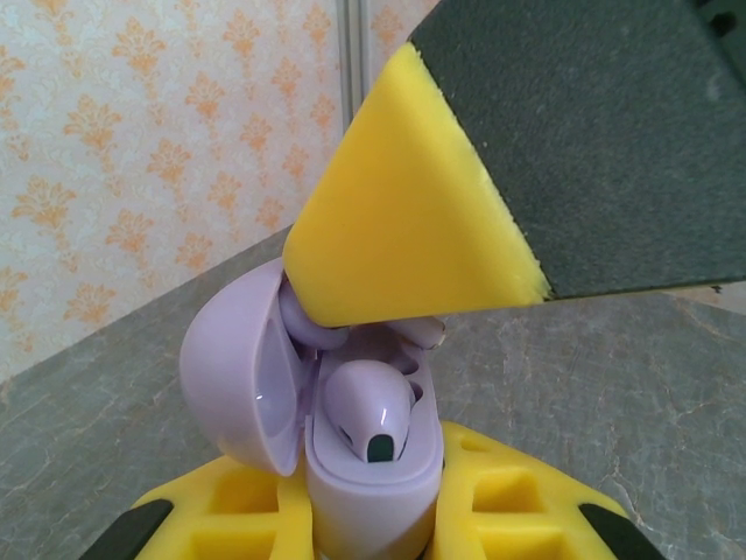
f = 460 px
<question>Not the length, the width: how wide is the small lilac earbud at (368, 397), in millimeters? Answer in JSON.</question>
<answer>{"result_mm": 13}</answer>
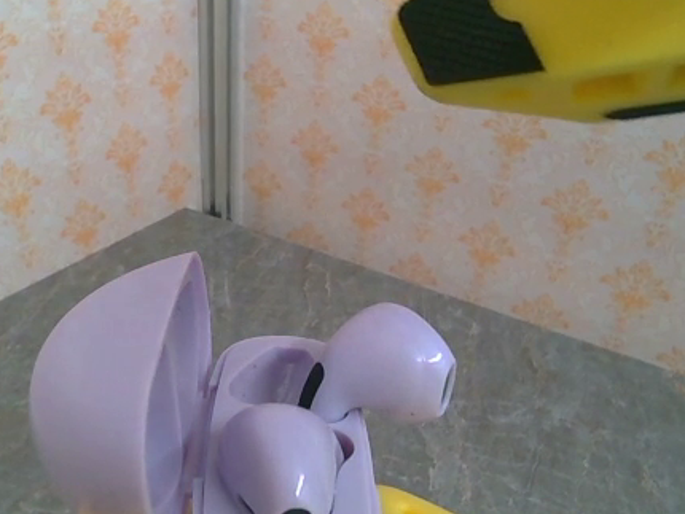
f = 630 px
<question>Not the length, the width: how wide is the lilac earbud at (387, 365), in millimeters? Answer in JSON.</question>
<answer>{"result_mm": 17}</answer>
